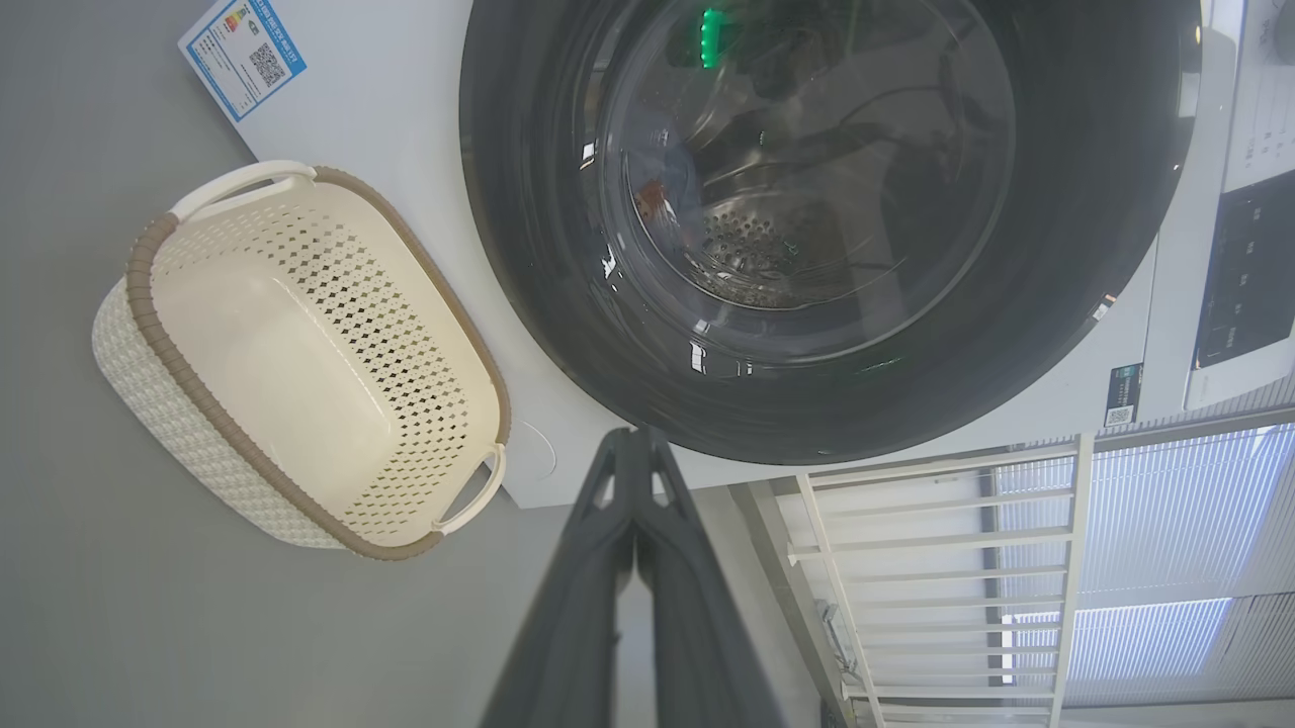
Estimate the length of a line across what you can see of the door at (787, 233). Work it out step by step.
Physical size ~ 45.8 cm
Edge pixels: (480, 233), (1154, 233)
Size in pixels = 1154 - 480 = 674 px
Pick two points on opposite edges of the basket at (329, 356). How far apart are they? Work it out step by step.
Physical size ~ 23.3 cm
Edge pixels: (188, 469), (438, 270)
Size in pixels = sqrt((438 - 188)**2 + (469 - 270)**2) = 320 px
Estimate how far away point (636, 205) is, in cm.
40.7
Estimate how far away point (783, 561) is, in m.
1.707
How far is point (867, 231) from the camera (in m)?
0.381
